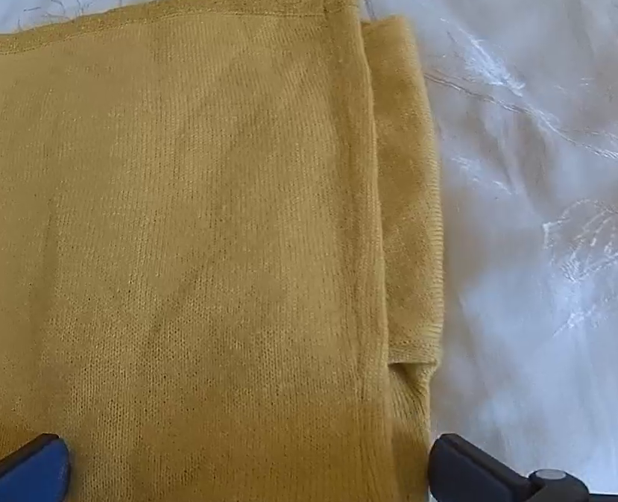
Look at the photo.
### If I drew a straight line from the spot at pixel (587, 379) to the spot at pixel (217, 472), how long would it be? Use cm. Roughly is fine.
11

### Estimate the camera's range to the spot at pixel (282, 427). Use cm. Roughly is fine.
14

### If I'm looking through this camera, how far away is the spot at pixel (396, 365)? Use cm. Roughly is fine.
15

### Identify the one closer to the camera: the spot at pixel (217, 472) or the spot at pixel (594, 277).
spot at pixel (217, 472)

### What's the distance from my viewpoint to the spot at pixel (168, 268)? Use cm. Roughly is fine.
16

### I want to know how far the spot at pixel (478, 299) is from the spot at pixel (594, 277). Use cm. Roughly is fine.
4

